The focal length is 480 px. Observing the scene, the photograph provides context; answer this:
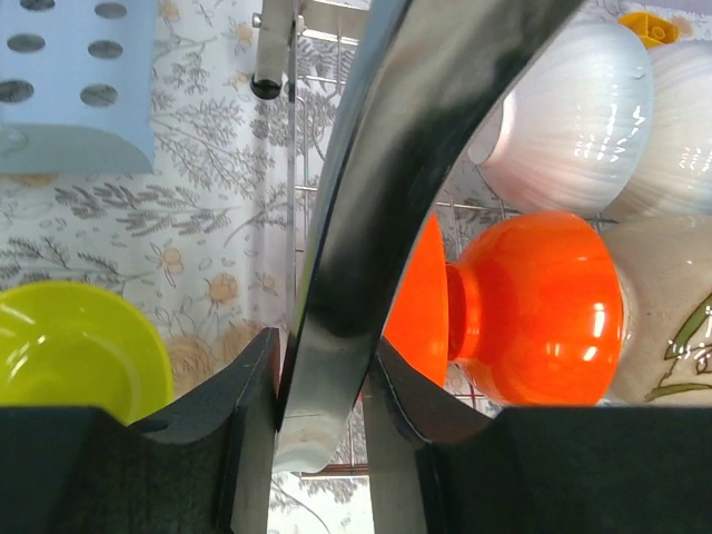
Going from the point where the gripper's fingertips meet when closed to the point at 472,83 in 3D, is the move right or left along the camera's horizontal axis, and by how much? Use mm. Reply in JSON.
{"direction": "right", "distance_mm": 25}

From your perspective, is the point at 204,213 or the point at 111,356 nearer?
the point at 111,356

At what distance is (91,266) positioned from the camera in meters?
0.286

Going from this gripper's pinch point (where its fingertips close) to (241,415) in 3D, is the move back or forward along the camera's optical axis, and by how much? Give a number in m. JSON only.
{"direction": "back", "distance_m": 0.070}

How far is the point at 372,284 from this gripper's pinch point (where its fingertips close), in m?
0.065

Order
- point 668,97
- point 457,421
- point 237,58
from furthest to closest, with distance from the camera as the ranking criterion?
point 237,58, point 668,97, point 457,421

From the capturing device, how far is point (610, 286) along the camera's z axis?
0.716 ft

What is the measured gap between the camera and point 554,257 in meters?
0.224

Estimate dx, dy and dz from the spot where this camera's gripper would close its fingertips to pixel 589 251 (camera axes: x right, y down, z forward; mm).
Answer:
(117, -27, 75)

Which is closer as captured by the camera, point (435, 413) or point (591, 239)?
point (435, 413)

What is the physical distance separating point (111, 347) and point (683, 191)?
1.101 feet

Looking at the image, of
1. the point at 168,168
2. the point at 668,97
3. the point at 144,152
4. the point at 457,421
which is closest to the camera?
the point at 457,421

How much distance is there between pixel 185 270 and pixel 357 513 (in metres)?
0.183

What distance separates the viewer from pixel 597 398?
223mm

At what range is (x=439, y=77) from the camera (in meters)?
0.062

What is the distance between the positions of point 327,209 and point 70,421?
5.0cm

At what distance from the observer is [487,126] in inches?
11.69

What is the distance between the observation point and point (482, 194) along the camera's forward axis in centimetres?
38.7

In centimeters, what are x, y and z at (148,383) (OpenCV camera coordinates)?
(-11.4, 6.4, 25.5)

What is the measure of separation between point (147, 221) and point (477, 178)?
25.2 centimetres

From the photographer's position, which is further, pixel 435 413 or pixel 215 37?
pixel 215 37

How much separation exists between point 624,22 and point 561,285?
37.2 cm

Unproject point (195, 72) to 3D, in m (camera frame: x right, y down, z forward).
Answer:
(-0.120, -0.144, 0.350)

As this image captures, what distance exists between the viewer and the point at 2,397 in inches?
9.43

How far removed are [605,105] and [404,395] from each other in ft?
0.738

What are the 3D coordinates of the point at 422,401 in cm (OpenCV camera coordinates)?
(1.2, 2.4, 8.7)

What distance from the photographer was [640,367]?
242 mm
